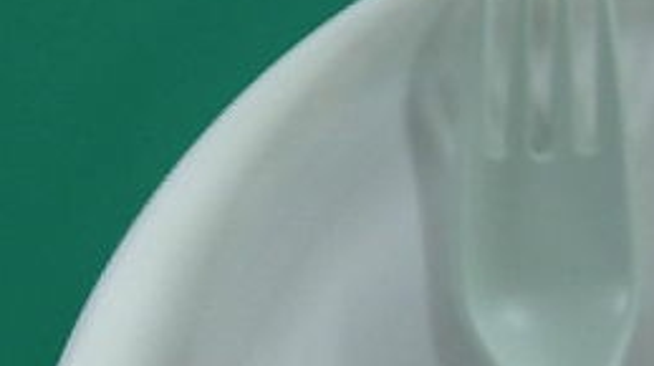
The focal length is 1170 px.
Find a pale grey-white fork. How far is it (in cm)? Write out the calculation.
Position in the image: (549, 263)
Endpoints: (458, 301), (637, 301)
Size in pixels = 637 - 458 = 179 px
Real size ~ 2.4 cm
Distance = focal length * real size / size in pixels = 1170 * 2.4 / 179 = 15.7 cm
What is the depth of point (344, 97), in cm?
15.2
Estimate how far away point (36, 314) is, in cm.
16.2
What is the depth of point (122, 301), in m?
0.142
